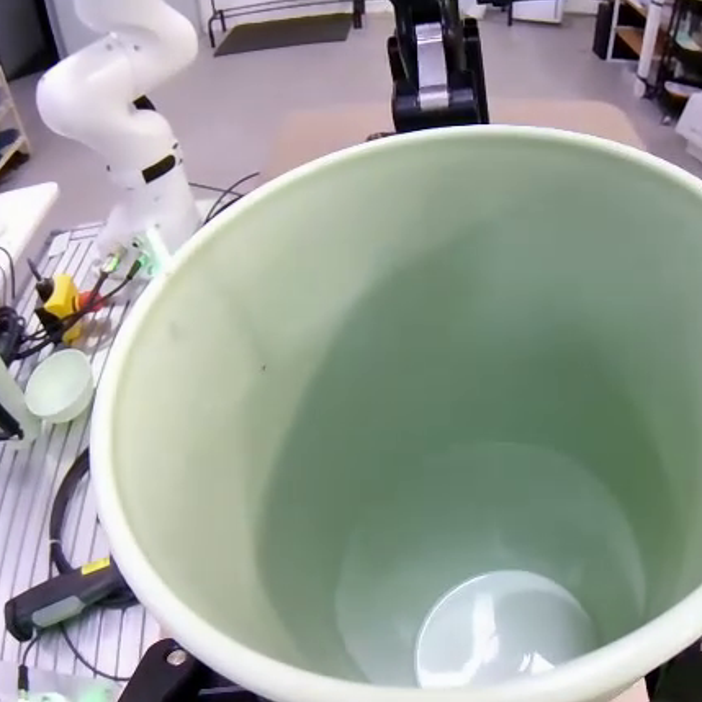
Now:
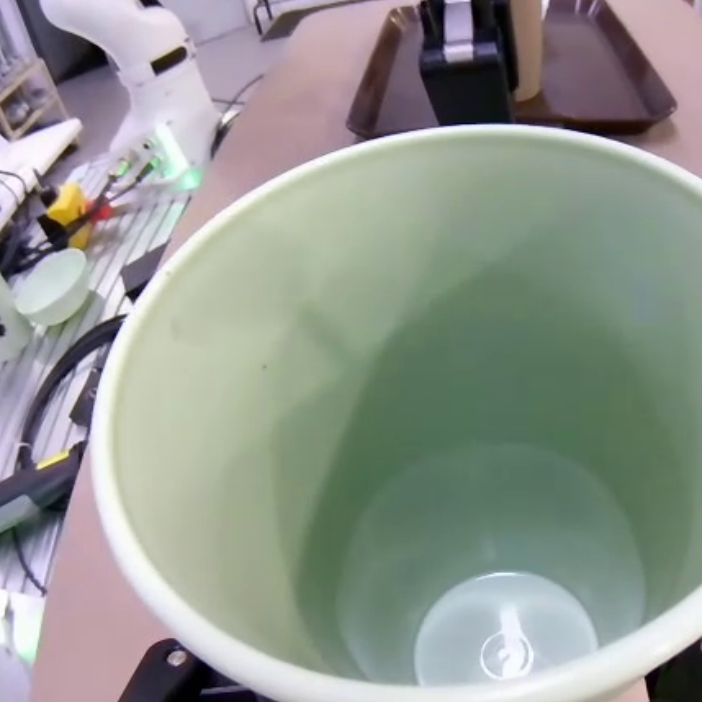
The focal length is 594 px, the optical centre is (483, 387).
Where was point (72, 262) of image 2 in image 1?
[73, 362]
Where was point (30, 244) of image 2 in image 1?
[26, 331]
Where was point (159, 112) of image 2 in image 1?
[148, 215]
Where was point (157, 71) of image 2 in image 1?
[148, 179]
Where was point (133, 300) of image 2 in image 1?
hidden
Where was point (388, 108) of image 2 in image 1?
hidden
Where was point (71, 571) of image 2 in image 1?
hidden
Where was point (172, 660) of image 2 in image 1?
on the gripper
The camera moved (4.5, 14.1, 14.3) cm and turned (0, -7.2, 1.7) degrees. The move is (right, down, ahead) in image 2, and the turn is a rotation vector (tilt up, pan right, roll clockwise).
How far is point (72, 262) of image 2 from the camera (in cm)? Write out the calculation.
Same point in image 1: (73, 362)
Lens distortion: too large to triangulate
Estimated depth ≈ 61.2 cm
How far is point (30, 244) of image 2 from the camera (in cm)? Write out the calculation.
Same point in image 1: (26, 331)
Lens distortion: too large to triangulate
Estimated depth ≈ 67.2 cm
